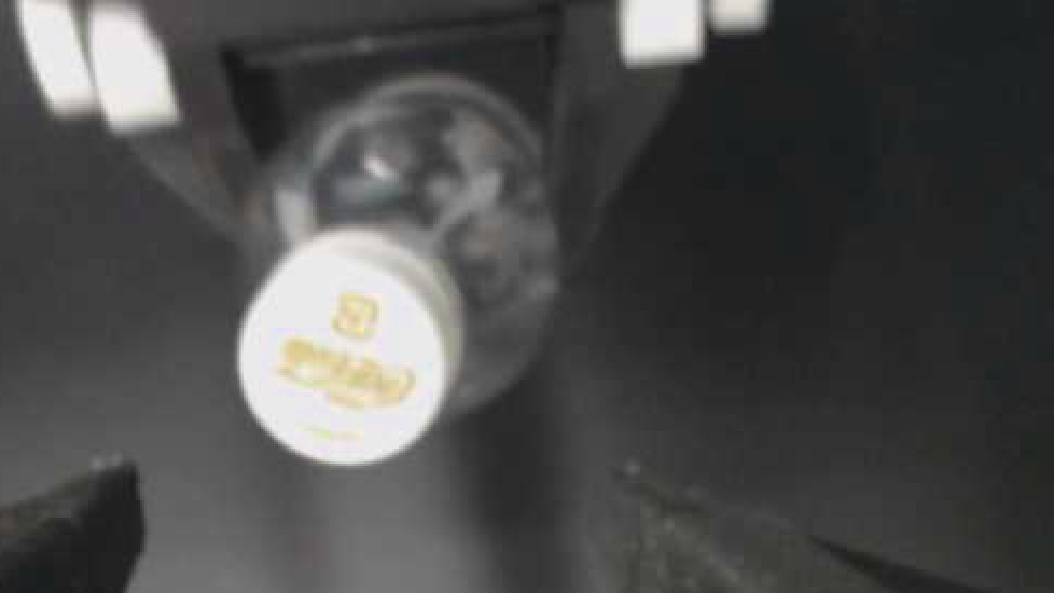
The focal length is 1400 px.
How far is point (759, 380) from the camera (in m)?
0.40
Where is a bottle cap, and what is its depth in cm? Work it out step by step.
Pixel: (348, 346)
Endpoints: (289, 450), (411, 251)
Size in pixels = √((411 - 289)² + (450 - 251)²) = 233 px
Real size ≈ 3.6 cm
Distance from the camera = focal length × real size / size in pixels = 1400 × 3.6 / 233 = 21.6 cm
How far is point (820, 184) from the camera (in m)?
0.38
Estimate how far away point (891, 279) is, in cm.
38.4
